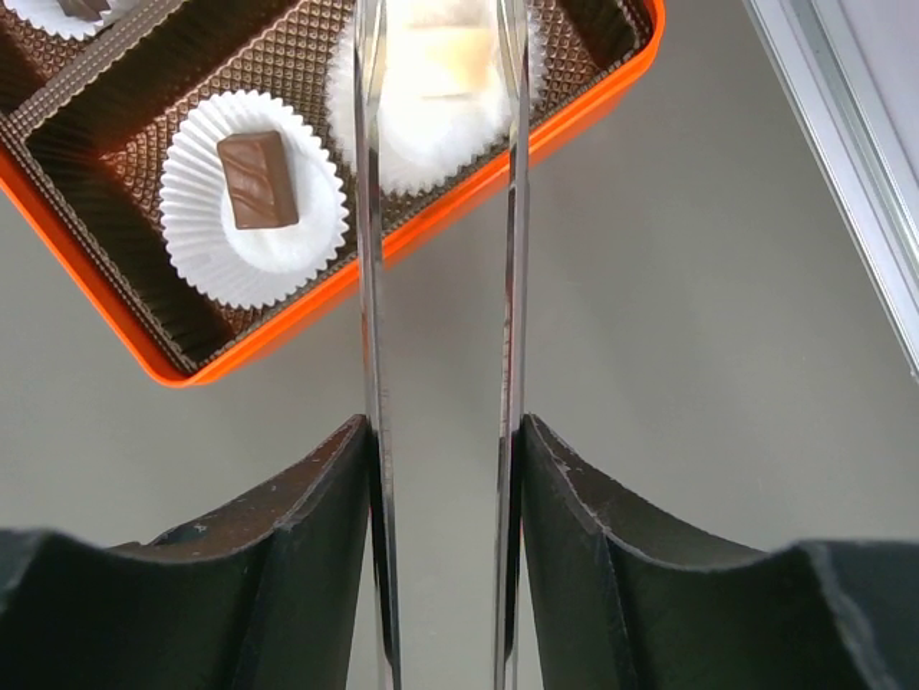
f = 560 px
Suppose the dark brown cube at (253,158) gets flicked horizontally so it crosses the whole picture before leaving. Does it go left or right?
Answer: right
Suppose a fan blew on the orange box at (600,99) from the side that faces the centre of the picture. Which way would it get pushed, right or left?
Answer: right
